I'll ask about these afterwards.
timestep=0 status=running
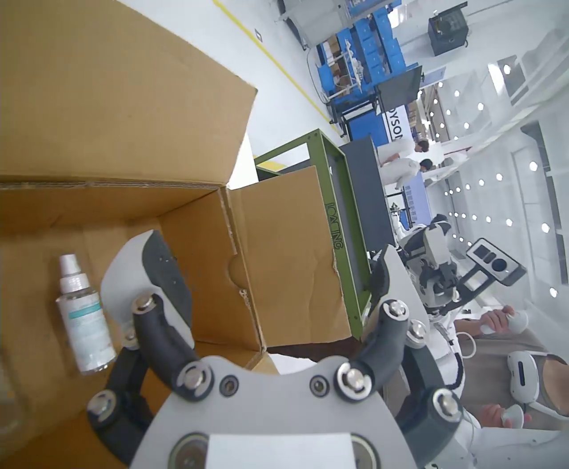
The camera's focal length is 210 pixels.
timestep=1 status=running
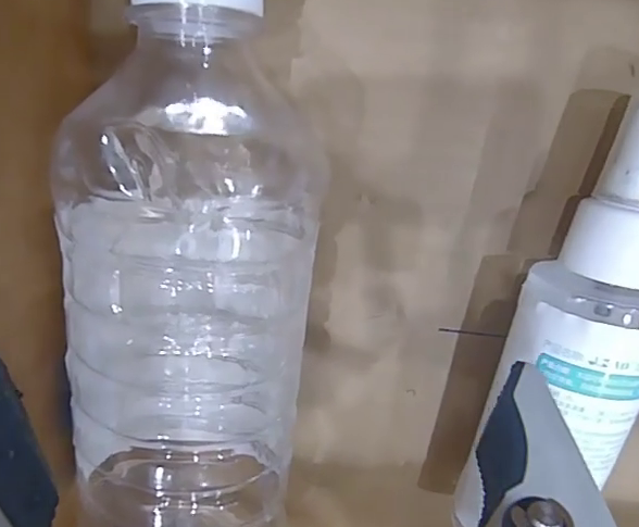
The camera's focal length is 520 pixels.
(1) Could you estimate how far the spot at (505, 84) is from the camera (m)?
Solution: 0.16 m
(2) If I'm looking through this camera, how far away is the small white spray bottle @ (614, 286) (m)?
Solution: 0.14 m
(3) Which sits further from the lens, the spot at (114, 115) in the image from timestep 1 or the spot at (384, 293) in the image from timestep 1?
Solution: the spot at (384, 293) in the image from timestep 1
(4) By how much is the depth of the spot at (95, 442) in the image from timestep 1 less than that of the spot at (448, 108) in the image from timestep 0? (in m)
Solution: 4.78 m
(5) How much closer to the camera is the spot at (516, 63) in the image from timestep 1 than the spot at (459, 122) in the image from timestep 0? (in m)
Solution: 4.74 m
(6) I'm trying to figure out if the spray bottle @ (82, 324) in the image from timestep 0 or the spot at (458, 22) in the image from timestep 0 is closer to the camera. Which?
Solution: the spray bottle @ (82, 324) in the image from timestep 0
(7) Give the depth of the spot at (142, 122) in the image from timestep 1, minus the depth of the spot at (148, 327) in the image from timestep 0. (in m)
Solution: 0.04 m
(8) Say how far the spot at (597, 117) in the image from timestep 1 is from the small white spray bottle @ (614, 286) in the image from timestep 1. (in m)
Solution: 0.05 m
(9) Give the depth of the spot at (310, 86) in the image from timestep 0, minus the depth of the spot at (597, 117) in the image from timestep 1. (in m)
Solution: 3.59 m
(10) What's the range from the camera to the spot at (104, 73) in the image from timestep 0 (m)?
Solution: 0.13 m
